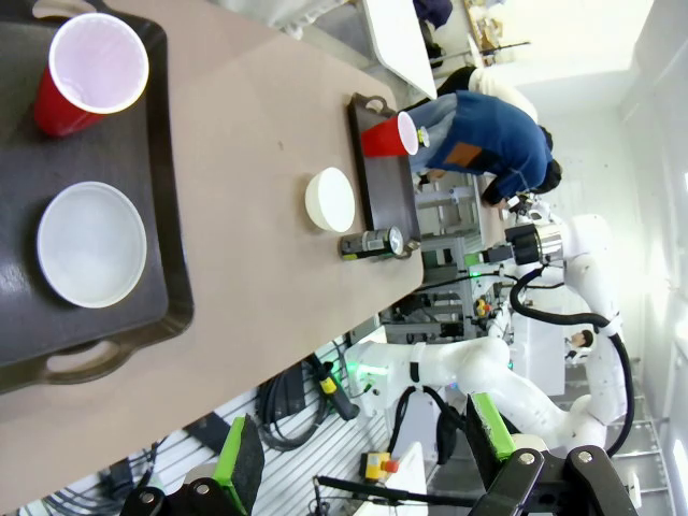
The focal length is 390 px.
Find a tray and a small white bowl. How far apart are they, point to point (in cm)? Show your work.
Tray: at (125, 151), depth: about 37.8 cm
Small white bowl: at (330, 204), depth: about 65.0 cm
Difference across the image: about 22.5 cm
Depth difference = 65.0 - 37.8 = 27.2 cm
Distance = sqrt(difference across the image^2 + depth difference^2) = sqrt(22.5^2 + 27.2^2) = 35.3 cm
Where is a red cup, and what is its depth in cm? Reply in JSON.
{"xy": [392, 137], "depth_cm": 85.5}
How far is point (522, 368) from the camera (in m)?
2.37
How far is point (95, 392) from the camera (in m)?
0.33
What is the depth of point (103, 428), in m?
0.33
